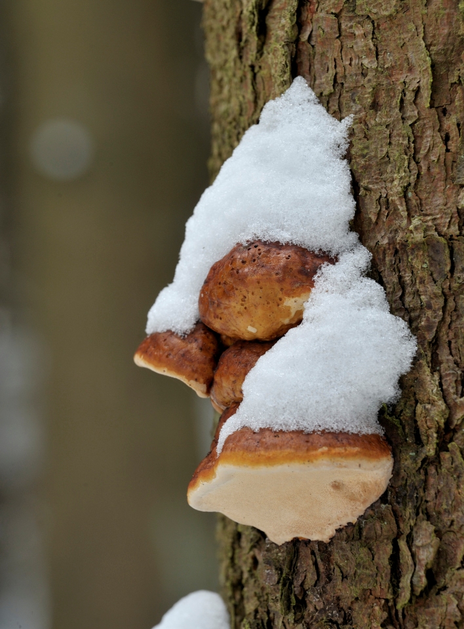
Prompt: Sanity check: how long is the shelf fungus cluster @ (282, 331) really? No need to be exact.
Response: 21 centimeters

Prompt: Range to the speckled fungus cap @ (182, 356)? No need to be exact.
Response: 36 centimeters

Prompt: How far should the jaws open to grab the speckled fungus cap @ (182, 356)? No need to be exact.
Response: 4 centimeters

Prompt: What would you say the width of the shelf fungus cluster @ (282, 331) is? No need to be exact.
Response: 13 centimeters

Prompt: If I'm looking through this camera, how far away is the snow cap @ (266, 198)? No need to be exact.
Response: 35 centimeters

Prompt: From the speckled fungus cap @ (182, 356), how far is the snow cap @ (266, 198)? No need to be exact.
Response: 9 centimeters

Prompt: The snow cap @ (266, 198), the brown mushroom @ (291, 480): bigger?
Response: the snow cap

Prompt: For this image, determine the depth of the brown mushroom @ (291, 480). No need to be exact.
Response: 31 centimeters

